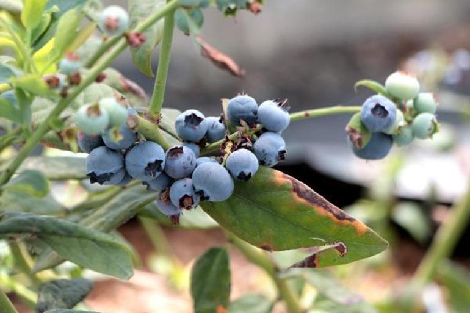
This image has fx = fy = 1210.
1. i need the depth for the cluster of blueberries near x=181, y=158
420 mm.
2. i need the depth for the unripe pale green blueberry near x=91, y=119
375 mm.
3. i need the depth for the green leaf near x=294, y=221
443 mm.
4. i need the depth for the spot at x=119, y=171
422 mm.
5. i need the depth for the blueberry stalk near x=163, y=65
425 mm.
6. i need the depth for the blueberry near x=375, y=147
489 mm.
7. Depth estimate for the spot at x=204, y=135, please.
440 mm.
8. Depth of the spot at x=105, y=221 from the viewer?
510 mm.
